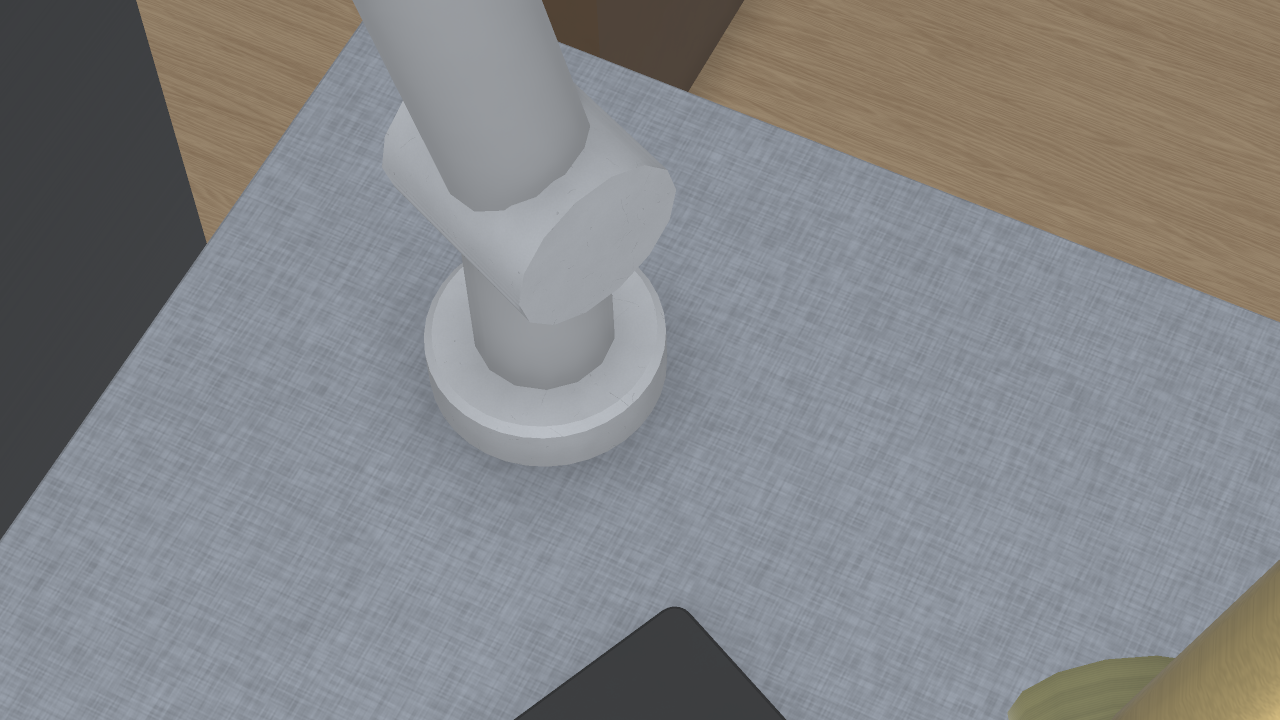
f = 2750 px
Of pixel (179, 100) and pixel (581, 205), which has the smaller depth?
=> pixel (581, 205)
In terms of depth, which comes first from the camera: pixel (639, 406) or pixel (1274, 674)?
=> pixel (1274, 674)
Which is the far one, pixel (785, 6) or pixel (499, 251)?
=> pixel (785, 6)
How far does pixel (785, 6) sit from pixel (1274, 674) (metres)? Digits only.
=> 2.03
